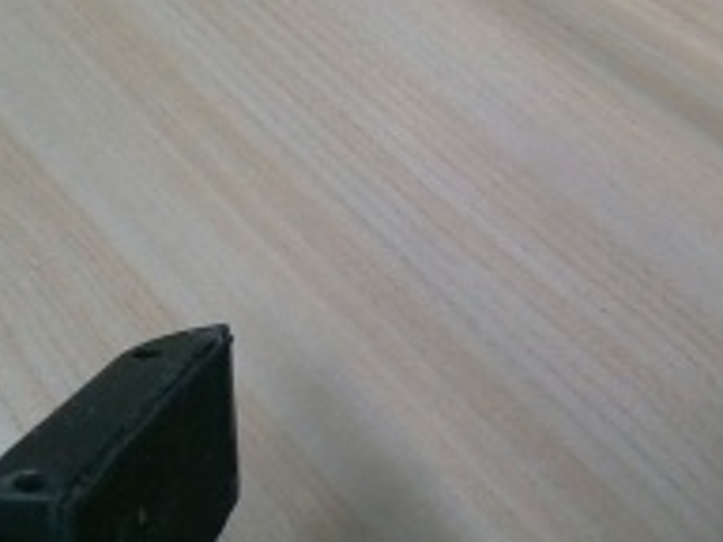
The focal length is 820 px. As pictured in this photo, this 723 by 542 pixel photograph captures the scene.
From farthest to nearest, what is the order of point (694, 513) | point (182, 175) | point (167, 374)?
point (182, 175) > point (694, 513) > point (167, 374)

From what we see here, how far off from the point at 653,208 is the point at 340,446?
0.204ft

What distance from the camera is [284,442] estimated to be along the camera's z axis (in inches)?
4.75

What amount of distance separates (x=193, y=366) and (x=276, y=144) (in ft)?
0.233

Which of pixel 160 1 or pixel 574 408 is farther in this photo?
pixel 160 1

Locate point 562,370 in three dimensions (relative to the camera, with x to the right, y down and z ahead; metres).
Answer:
(0.030, 0.015, 0.119)

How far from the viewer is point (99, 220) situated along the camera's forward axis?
0.470 feet

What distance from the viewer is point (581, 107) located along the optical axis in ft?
0.458

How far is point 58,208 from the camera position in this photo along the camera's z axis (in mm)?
146

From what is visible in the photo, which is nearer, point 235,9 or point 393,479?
point 393,479

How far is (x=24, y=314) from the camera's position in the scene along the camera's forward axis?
13.7 centimetres

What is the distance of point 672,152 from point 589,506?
61 mm

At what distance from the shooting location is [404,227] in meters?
0.134

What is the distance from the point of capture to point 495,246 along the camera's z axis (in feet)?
0.426

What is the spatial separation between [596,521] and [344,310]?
1.94 inches

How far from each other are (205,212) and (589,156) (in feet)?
0.212

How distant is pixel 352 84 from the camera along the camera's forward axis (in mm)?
149

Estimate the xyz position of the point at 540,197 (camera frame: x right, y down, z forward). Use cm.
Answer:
(3.0, -1.2, 13.3)

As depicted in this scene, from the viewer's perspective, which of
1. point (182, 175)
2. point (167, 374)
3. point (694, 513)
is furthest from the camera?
point (182, 175)

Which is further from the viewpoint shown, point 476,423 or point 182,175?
point 182,175

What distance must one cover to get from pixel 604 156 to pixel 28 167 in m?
0.099

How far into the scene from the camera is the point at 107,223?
143 millimetres

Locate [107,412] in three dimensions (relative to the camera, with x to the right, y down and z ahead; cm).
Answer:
(-2.1, 1.2, 7.3)
